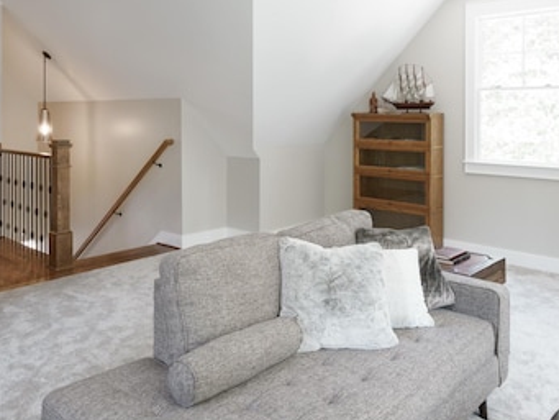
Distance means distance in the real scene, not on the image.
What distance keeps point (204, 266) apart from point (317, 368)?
0.56 metres

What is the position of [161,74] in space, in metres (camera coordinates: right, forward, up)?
(-1.18, 5.44, 1.35)

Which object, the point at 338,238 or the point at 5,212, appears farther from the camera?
the point at 5,212

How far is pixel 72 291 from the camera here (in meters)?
4.27

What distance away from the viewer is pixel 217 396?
72.8 inches

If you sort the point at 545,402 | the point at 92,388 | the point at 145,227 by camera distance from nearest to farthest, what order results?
the point at 92,388
the point at 545,402
the point at 145,227

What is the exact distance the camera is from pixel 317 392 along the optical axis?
1.89 m

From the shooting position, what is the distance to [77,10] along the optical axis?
17.2 ft

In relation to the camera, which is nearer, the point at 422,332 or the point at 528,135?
the point at 422,332

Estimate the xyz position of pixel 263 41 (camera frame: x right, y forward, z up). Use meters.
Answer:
(-0.14, 4.40, 1.35)

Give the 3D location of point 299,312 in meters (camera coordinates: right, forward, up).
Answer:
(0.08, 2.27, -0.41)

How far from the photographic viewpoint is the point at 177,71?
5221mm

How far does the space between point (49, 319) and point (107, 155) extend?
10.9 ft

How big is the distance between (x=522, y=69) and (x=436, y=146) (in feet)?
3.30

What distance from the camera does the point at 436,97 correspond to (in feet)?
18.3

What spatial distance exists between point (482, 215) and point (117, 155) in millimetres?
4096

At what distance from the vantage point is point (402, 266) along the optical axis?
2.55 meters

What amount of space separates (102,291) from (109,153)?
2765mm

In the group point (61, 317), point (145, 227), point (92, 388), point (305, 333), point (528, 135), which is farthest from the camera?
point (145, 227)

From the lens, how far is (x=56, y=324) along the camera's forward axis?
3613 mm

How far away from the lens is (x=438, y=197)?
556 centimetres

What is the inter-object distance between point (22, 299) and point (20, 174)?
6.85 ft

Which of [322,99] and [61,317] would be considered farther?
[322,99]
